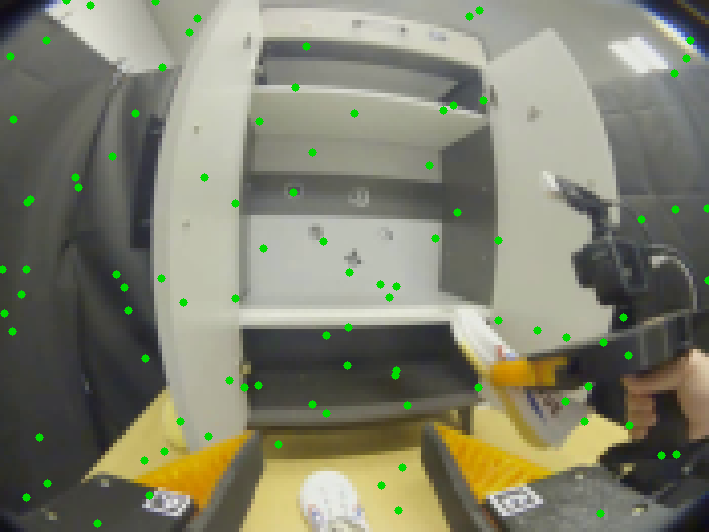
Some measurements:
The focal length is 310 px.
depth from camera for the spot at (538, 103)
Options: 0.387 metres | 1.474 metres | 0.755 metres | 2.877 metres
0.387 metres
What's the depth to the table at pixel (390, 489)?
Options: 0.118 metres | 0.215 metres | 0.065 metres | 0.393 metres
0.393 metres
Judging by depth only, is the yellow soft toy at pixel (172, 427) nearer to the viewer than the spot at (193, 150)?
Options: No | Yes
No
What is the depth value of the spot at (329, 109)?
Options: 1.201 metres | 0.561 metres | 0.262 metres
0.561 metres
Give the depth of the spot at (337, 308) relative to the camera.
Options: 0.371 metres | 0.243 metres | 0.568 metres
0.568 metres
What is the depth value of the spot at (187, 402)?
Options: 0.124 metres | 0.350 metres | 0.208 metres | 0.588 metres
0.208 metres
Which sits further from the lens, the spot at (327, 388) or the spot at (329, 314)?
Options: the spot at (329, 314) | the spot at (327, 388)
the spot at (327, 388)
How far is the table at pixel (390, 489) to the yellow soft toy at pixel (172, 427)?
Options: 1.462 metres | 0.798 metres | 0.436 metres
0.436 metres
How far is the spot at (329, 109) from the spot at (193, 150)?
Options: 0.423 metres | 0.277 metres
0.423 metres
